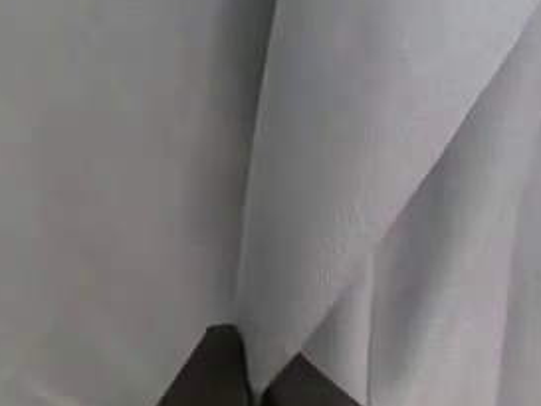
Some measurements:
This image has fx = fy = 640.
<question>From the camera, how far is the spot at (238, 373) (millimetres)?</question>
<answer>About 84 mm</answer>
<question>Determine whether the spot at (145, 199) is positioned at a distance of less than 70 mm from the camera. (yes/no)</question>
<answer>No</answer>
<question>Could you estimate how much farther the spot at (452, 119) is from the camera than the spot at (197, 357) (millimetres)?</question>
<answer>About 34 mm</answer>
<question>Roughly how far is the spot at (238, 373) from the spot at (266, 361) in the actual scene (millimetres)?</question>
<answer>About 8 mm</answer>
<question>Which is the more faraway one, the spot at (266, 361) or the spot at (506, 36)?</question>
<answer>The spot at (506, 36)</answer>
